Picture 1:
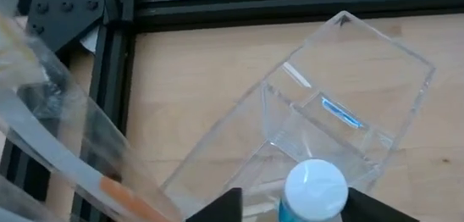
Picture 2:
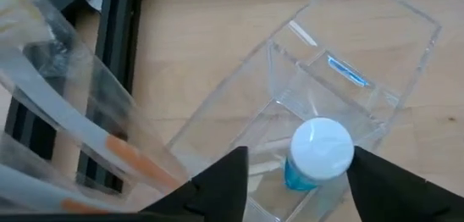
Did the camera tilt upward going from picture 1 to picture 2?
no
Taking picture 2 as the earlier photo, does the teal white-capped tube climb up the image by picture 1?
no
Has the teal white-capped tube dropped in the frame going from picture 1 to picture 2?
no
